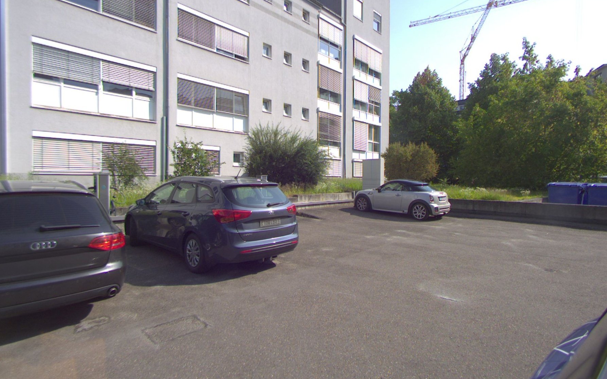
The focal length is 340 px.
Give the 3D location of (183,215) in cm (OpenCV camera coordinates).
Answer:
(-198, 41, 550)

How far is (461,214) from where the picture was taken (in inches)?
504

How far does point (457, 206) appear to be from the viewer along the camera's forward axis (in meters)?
13.5

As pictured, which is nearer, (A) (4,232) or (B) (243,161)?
(A) (4,232)

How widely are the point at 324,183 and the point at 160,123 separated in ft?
24.9

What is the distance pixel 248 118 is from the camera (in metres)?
18.2

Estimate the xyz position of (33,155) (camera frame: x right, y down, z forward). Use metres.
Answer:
(-9.21, -1.11, 11.22)

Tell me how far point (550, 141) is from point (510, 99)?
389cm

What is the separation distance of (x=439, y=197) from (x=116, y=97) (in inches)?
508

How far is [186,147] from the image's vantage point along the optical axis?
13.2 m

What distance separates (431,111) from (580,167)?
17.5m

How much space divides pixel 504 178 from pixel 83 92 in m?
21.3

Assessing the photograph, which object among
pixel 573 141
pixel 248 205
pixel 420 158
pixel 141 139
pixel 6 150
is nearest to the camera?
pixel 248 205

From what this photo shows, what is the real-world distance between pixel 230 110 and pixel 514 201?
519 inches

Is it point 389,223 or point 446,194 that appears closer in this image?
point 389,223

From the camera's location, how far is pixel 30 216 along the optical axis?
10.5 feet

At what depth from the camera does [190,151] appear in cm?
1323

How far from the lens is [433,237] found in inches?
335

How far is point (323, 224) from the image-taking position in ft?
33.8

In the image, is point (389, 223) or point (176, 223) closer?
point (176, 223)

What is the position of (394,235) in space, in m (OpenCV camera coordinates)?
(2.30, 1.13, 8.66)

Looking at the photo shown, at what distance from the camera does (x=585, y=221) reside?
10634 millimetres

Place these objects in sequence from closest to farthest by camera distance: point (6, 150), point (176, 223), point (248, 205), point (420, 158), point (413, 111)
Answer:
point (248, 205) < point (176, 223) < point (6, 150) < point (420, 158) < point (413, 111)
